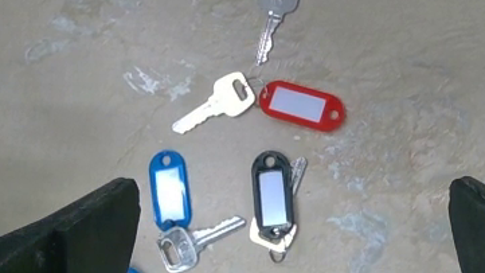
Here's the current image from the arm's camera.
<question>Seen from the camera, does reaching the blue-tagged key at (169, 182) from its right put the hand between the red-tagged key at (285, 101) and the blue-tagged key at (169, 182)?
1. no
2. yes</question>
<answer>2. yes</answer>
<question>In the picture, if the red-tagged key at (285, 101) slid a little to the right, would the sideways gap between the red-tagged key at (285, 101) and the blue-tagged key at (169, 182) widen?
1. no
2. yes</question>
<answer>2. yes</answer>
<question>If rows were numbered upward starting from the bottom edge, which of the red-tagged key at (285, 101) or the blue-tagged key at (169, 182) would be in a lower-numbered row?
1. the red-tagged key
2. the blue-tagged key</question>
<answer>2. the blue-tagged key</answer>
